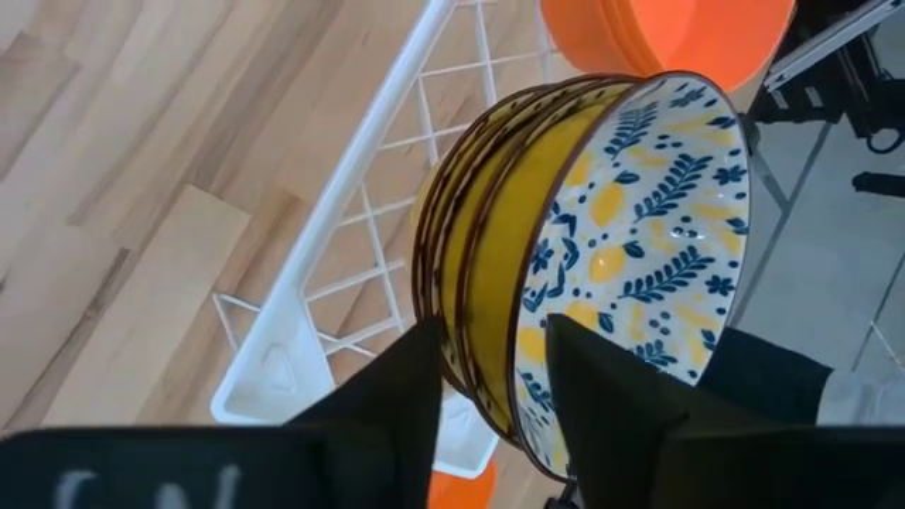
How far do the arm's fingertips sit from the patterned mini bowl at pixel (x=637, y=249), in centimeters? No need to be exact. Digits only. 10
